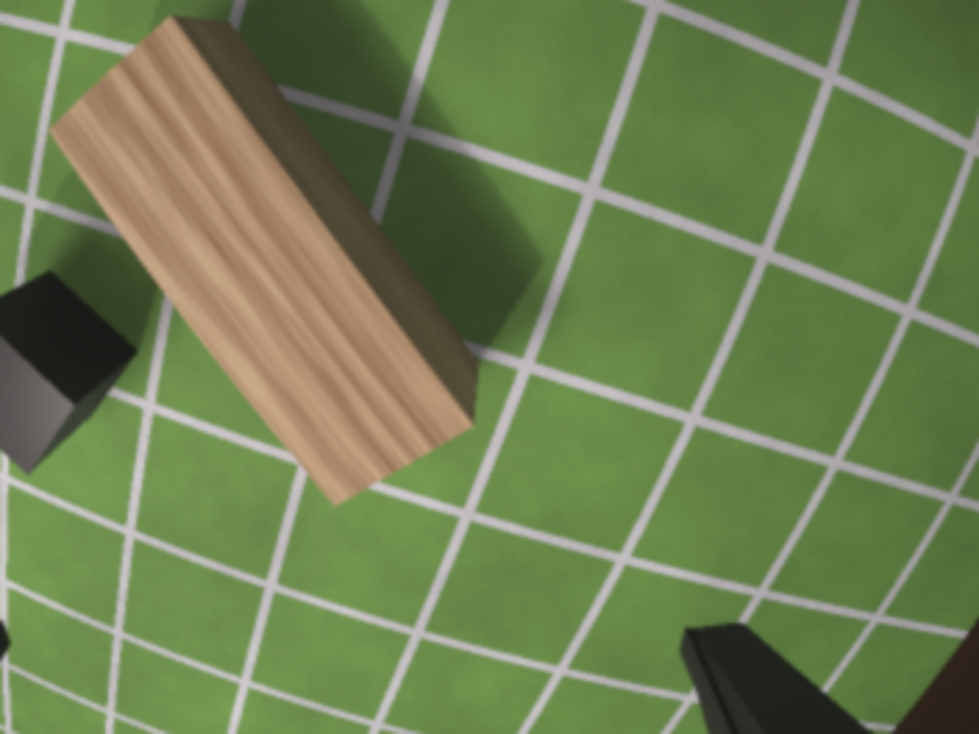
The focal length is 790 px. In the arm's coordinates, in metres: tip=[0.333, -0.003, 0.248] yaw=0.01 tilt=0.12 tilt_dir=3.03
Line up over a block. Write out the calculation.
Block: at (271, 257)
Spot straight below the gripper: (437, 293)
Gap right in the picture ≈ -0.039 m
Gap up in the picture ≈ 0.022 m
Picture right, in the arm's axes = (cos(yaw), sin(yaw)) = (cos(0.01), sin(0.01)) = (1.000, 0.010)
Picture up, in the arm's axes = (-sin(yaw), cos(yaw)) = (-0.010, 1.000)
Move = gap right * picture right + gap up * picture up = -0.039 * (1.000, 0.010) + 0.022 * (-0.010, 1.000) = (-0.039, 0.022) m
New position = tip + move = (0.333, -0.003) + (-0.039, 0.022) = (0.294, 0.019) m
Length of the move = sqrt((-0.039)^2 + 0.022^2) = 0.045 m
Already lined up (within 0.02 m)? 0.045 >= 0.02, so no
